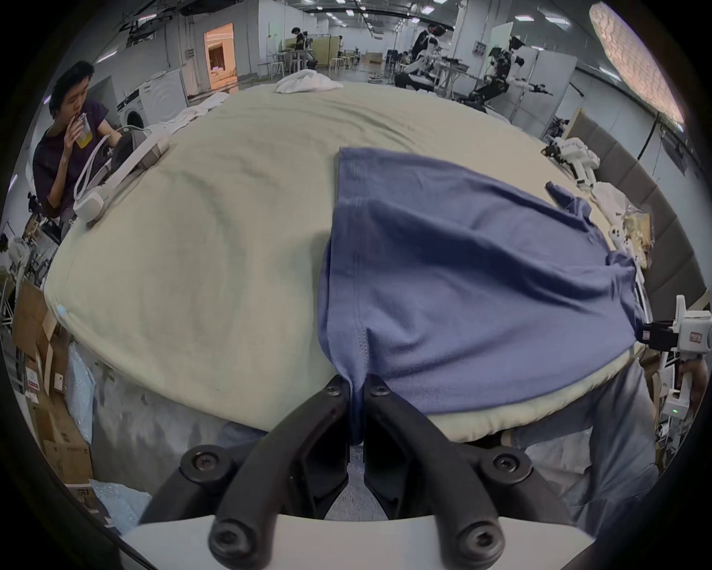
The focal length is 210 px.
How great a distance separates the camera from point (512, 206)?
234mm

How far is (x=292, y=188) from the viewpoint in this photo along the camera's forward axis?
0.209 metres

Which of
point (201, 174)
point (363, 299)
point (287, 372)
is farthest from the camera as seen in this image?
point (201, 174)

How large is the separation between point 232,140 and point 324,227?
0.978 feet

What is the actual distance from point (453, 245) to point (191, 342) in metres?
0.236

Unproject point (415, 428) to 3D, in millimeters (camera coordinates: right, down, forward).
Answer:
(21, 51, 61)

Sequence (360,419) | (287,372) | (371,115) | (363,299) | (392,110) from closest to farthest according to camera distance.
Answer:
(360,419) < (287,372) < (363,299) < (371,115) < (392,110)

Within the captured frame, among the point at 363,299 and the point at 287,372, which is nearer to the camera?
the point at 287,372

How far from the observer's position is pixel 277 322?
0.143m

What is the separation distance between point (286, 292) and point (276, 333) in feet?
0.104

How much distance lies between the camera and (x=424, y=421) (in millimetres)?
65

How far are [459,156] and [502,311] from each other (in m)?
0.283

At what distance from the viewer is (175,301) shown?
0.139m

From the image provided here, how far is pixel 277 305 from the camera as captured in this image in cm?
14.8

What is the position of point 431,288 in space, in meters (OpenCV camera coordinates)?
(0.063, 0.002, 0.171)

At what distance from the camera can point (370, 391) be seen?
0.086 metres

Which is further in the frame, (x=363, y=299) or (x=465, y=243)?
(x=465, y=243)

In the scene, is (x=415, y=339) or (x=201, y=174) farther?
(x=201, y=174)

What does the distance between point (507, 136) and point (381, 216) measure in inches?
30.03

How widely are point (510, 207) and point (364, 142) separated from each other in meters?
0.238

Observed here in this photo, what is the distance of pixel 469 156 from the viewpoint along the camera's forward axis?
0.301 m

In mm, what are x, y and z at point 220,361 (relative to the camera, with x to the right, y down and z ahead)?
(-99, 55, 127)

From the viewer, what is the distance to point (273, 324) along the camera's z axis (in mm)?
142
